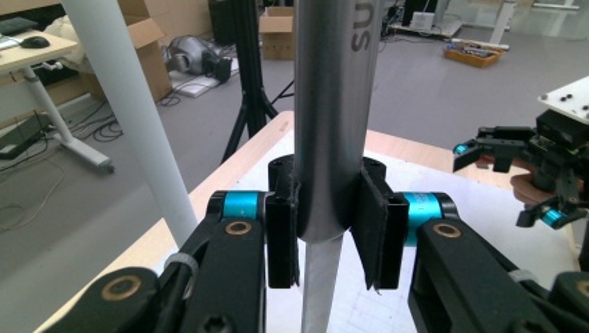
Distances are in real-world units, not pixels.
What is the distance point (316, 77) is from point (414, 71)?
2762mm

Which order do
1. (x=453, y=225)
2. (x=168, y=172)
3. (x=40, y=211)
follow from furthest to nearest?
(x=40, y=211) → (x=168, y=172) → (x=453, y=225)

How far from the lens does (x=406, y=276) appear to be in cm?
39.2

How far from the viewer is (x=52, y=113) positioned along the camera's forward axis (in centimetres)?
155.8

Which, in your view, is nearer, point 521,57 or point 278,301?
point 278,301

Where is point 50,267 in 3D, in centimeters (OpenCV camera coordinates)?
(-92.9, 38.4, 113.8)

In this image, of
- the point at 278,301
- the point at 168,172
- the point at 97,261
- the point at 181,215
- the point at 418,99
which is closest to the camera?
the point at 168,172

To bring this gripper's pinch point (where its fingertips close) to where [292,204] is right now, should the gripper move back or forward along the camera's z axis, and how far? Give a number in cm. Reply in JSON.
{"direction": "back", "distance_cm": 3.7}

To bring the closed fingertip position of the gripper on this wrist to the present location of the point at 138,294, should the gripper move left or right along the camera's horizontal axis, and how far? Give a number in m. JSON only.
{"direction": "left", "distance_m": 0.037}

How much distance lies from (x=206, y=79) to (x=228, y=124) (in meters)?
0.674

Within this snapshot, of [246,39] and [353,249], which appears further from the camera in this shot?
[246,39]

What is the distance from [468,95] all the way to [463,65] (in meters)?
0.573

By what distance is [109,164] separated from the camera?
1.535 metres

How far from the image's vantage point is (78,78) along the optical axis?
2.172 meters

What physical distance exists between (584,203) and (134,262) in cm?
53.2

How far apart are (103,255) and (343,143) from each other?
1380 mm

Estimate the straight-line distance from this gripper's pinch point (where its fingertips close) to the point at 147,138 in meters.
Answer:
0.094

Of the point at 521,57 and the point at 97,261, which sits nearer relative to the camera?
the point at 97,261

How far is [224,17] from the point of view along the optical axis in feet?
9.165

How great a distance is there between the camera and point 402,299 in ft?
1.219

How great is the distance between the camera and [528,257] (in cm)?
41.5

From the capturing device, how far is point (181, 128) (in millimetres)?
1876

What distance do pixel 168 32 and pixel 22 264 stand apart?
7.217 ft

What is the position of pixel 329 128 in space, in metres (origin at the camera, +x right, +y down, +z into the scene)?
(0.009, -0.010, 0.077)

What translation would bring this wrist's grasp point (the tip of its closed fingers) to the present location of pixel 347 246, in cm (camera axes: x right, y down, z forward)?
(6.7, 10.8, 32.1)

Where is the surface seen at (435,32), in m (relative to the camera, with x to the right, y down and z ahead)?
(1.467, -1.397, 3.123)

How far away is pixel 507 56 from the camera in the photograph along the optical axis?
276.1 centimetres
